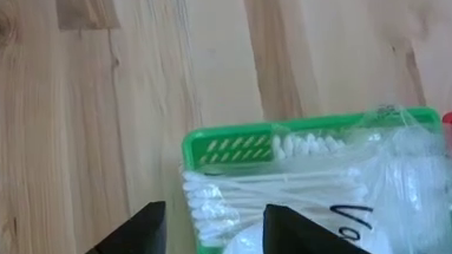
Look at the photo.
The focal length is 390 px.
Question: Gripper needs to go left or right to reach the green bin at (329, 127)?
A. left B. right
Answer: B

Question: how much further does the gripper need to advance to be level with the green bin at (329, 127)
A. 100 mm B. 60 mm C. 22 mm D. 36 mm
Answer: A

